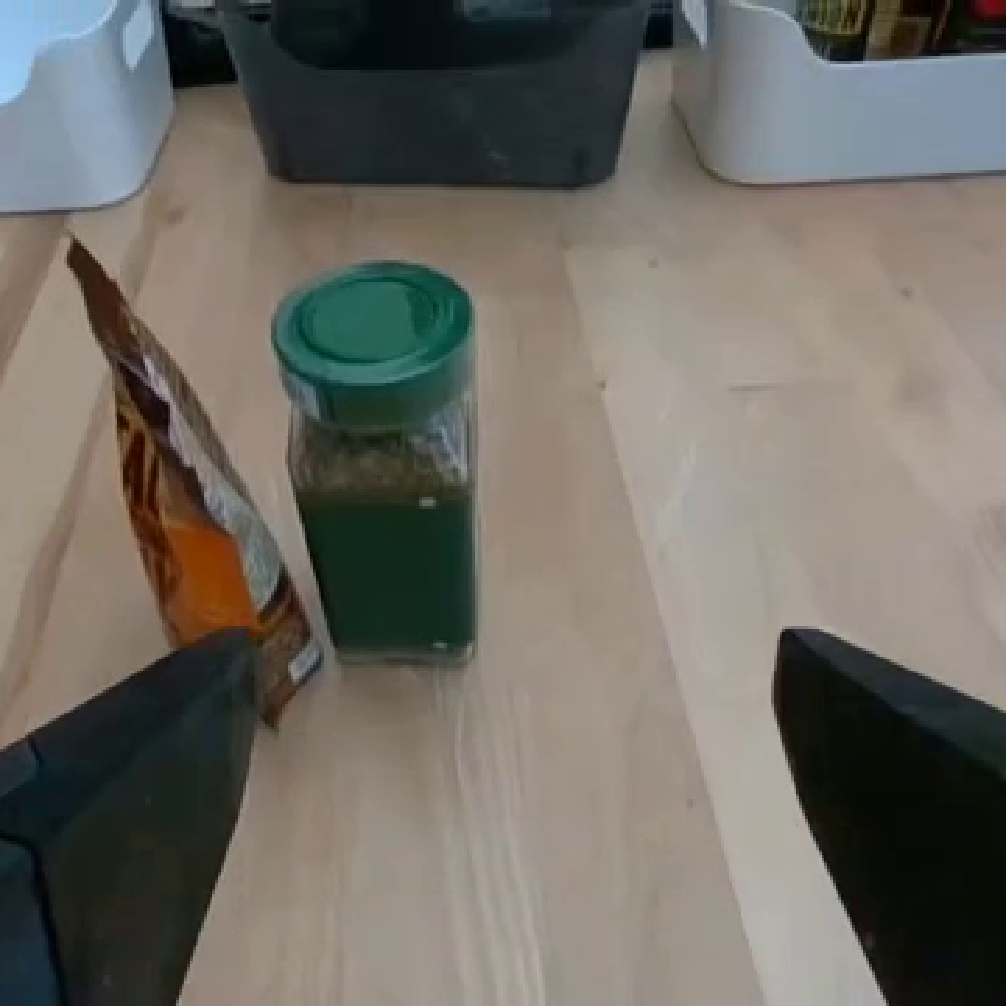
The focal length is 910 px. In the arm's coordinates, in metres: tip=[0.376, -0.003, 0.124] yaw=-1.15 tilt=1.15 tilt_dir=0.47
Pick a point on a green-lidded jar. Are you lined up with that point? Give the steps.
Green-lidded jar: pixel (378, 462)
Where the gripper would land if lowered vertically: (540, 1003)
Offset right in the picture ~ -0.027 m
Offset up in the picture ~ 0.086 m
Picture right, in the arm's axes = (cos(yaw), sin(yaw)) = (cos(-1.15), sin(-1.15)) = (0.408, -0.913)
Picture up, in the arm's axes = (-sin(yaw), cos(yaw)) = (0.913, 0.408)
Move = offset right * picture right + offset up * picture up = -0.027 * (0.408, -0.913) + 0.086 * (0.913, 0.408) = (0.068, 0.060) m
New position = tip + move = (0.376, -0.003) + (0.068, 0.060) = (0.444, 0.057) m
Distance to move = sqrt(0.068**2 + 0.060**2) = 0.091 m
Lined up (within 0.02 m)? 0.091 >= 0.02, so no
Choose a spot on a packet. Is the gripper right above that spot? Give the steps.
Packet: pixel (194, 532)
Where the gripper would land if lowered vertically: (540, 1003)
Offset right in the picture ~ -0.066 m
Offset up in the picture ~ 0.068 m
Picture right, in the arm's axes = (cos(yaw), sin(yaw)) = (cos(-1.15), sin(-1.15)) = (0.408, -0.913)
Picture up, in the arm's axes = (-sin(yaw), cos(yaw)) = (0.913, 0.408)
Move = offset right * picture right + offset up * picture up = -0.066 * (0.408, -0.913) + 0.068 * (0.913, 0.408) = (0.035, 0.088) m
New position = tip + move = (0.376, -0.003) + (0.035, 0.088) = (0.411, 0.085) m
Distance to move = sqrt(0.035**2 + 0.088**2) = 0.095 m
Lined up (within 0.02 m)? 0.095 >= 0.02, so no
